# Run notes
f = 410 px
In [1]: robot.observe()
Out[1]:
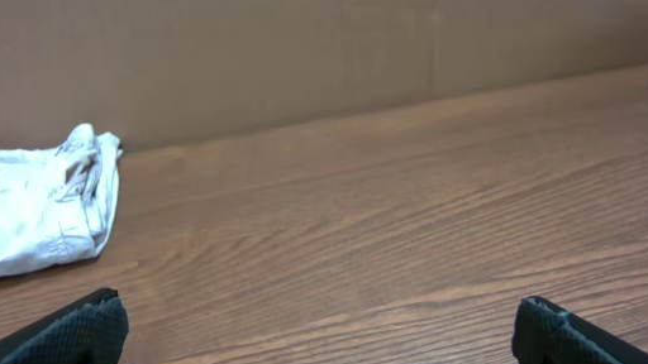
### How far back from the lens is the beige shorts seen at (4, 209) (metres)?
0.421 metres

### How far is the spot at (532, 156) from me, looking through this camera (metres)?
0.491 metres

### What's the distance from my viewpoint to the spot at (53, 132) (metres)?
0.578 metres

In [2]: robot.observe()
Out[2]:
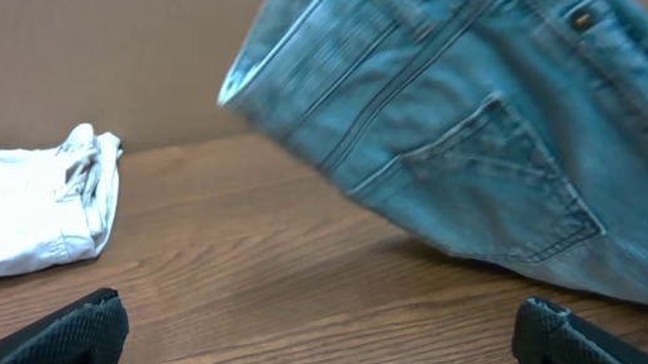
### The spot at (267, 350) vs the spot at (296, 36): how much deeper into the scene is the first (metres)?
0.074 metres

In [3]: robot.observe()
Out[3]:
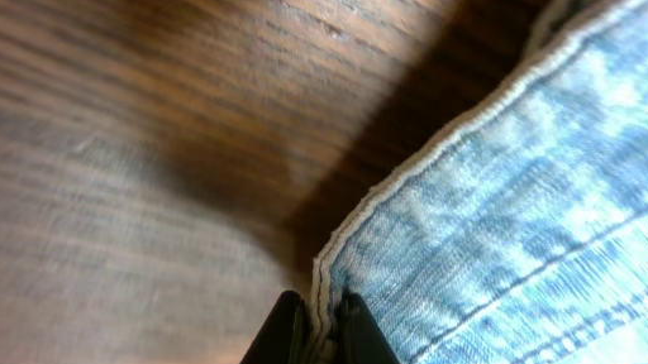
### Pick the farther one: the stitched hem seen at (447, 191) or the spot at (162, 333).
the spot at (162, 333)

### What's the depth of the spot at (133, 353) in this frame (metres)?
0.113 metres

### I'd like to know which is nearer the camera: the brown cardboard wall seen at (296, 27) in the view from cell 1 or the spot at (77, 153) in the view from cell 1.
the spot at (77, 153) in the view from cell 1

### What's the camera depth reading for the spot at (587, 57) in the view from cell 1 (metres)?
0.709 metres

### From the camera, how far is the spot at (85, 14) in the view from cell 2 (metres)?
0.514 metres

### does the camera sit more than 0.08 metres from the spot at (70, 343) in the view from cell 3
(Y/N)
Y

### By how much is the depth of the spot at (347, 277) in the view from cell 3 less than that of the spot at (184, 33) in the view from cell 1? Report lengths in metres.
0.457 metres

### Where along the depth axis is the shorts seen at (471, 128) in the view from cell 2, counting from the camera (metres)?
0.230 metres

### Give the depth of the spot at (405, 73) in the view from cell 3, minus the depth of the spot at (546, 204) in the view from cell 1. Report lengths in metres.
-0.325 metres

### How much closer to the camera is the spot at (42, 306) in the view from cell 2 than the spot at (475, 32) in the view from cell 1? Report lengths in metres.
0.299 metres

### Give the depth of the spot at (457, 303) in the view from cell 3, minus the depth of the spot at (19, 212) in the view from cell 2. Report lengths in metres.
-0.302 metres

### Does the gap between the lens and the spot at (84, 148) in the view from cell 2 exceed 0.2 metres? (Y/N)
Y

